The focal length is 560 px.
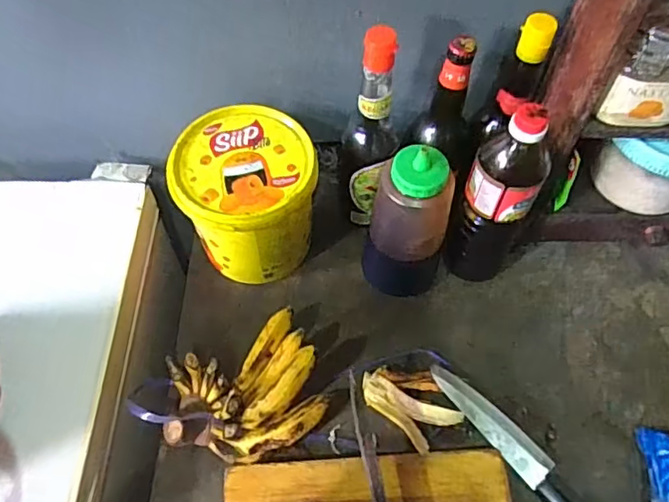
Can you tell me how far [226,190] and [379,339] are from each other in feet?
0.86

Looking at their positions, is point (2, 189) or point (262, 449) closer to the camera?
point (262, 449)

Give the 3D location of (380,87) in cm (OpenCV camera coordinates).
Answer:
(5.0, -17.6, 60.2)

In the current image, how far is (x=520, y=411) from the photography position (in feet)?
2.12

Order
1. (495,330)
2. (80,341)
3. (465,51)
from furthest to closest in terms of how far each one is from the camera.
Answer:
(495,330) > (80,341) > (465,51)

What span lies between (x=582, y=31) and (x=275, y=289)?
456 millimetres

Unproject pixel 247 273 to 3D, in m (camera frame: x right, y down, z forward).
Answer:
(-0.112, 0.029, 0.718)

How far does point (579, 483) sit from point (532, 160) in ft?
1.18

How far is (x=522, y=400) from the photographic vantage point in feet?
2.14

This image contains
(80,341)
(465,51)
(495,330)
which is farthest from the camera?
(495,330)

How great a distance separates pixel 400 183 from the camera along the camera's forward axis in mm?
568

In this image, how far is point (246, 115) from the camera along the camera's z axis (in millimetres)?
672

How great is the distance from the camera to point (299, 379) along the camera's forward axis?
606mm

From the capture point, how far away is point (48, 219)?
73.6cm

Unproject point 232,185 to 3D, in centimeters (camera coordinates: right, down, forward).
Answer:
(-11.3, -7.2, 62.0)

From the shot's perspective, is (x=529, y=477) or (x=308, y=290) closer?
(x=529, y=477)

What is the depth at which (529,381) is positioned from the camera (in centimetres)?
66.3

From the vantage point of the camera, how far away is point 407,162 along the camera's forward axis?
1.846 ft

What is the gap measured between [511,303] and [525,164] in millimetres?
222

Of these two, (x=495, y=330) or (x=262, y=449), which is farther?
(x=495, y=330)

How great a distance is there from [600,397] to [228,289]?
478 mm

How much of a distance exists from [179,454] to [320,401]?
6.55 inches

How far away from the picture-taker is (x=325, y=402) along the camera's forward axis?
0.62 metres
